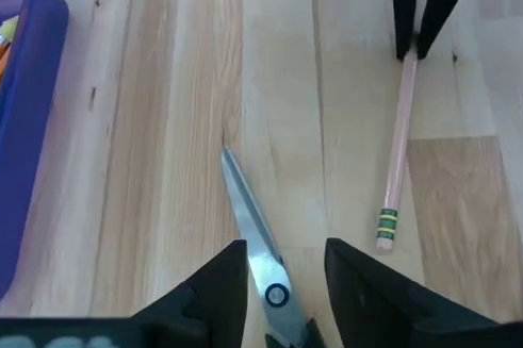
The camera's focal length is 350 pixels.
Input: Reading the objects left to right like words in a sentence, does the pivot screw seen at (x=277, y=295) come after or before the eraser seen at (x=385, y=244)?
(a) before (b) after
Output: a
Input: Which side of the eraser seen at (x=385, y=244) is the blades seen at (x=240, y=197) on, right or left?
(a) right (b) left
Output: b
